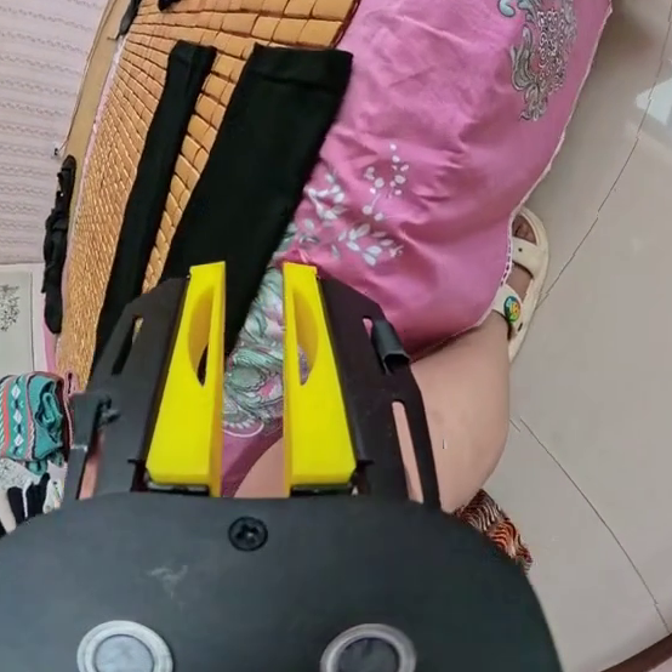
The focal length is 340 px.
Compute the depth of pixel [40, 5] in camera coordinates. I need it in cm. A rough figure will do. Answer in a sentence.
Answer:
Measured from the camera, pixel [40, 5] is 72 cm away.
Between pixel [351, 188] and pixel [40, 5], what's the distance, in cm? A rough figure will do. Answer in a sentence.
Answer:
The direct distance between pixel [351, 188] and pixel [40, 5] works out to 224 cm.
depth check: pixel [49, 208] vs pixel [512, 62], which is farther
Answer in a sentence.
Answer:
Of pixel [49, 208] and pixel [512, 62], the camera is farther from pixel [49, 208].
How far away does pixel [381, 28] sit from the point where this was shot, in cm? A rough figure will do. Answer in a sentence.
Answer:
Pixel [381, 28] appears at a camera distance of 17 cm.
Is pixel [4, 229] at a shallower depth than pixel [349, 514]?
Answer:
no
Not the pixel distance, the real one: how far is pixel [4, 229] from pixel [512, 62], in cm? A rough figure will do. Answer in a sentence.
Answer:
In the real scene, pixel [4, 229] and pixel [512, 62] are separated by 275 cm, point to point.
